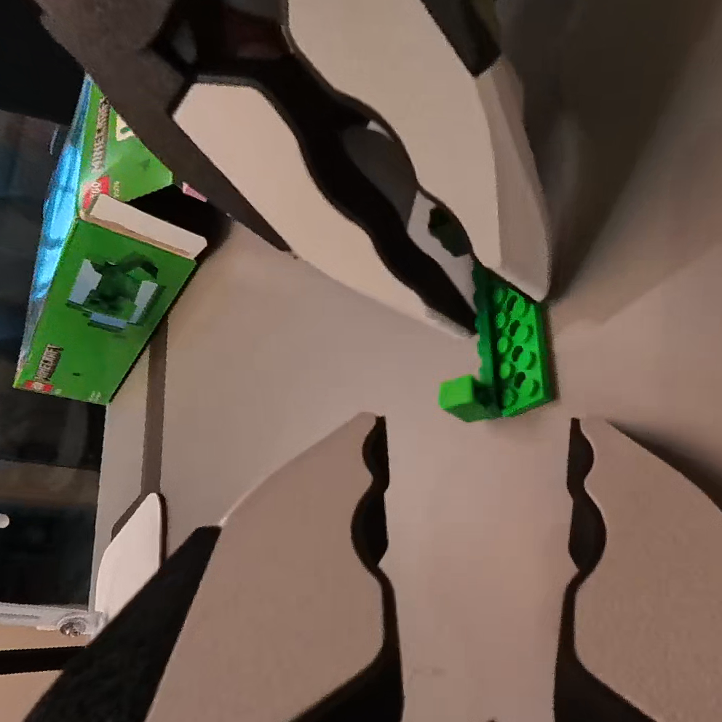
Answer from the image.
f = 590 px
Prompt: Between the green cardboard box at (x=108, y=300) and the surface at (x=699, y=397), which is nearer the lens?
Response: The surface at (x=699, y=397) is closest.

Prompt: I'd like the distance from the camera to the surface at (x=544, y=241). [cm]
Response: Close to 14.7 cm.

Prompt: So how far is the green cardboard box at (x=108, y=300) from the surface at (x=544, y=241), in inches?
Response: It's about 16.7 in.

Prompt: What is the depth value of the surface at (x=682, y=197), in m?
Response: The surface at (x=682, y=197) sits about 0.133 m away.

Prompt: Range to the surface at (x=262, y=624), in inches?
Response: 3.0 in, roughly.

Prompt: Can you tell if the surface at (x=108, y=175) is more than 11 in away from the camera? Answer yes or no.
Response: Yes.

